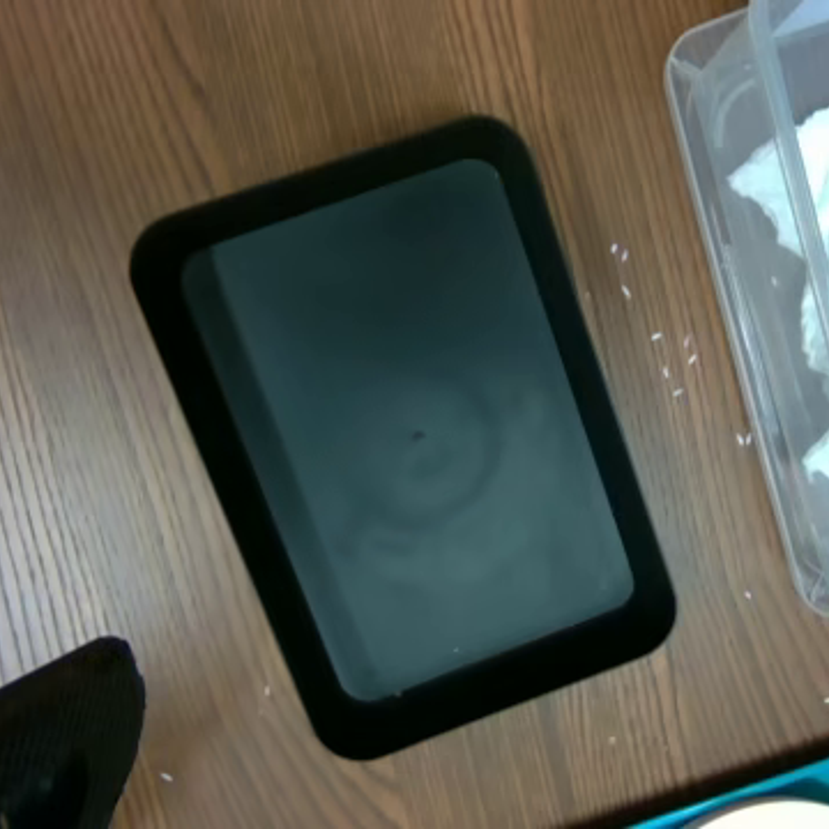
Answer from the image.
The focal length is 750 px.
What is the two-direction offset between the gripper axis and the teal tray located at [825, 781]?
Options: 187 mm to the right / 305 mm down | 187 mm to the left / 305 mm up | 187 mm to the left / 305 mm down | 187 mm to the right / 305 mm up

187 mm to the right / 305 mm down

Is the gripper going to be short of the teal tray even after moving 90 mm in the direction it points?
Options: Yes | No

Yes

